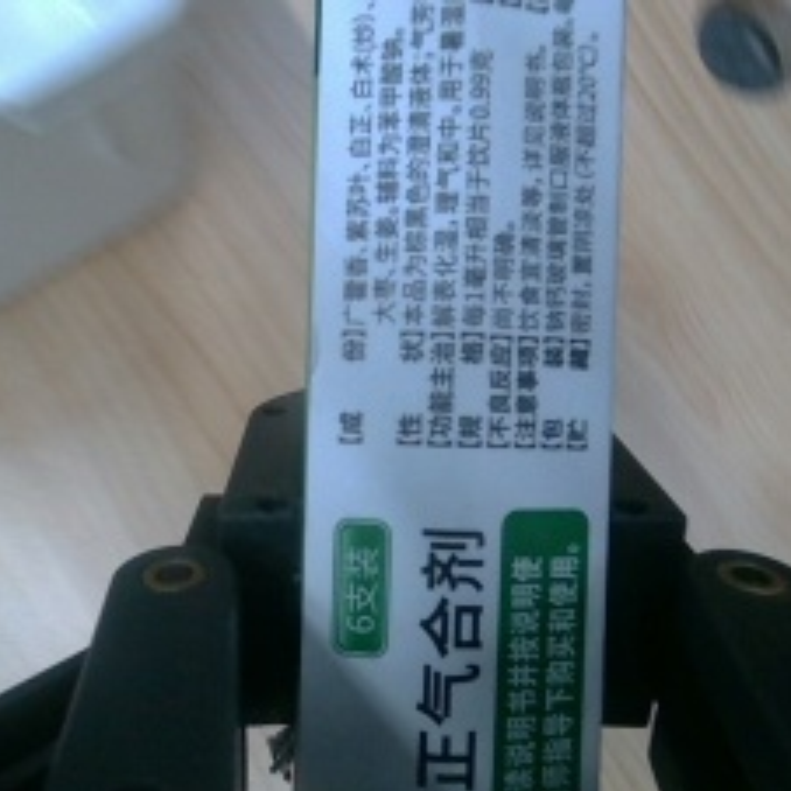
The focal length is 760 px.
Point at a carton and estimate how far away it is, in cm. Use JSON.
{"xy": [460, 264], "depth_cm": 7.2}
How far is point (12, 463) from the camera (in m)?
0.271
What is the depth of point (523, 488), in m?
0.072
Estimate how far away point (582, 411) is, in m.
0.072
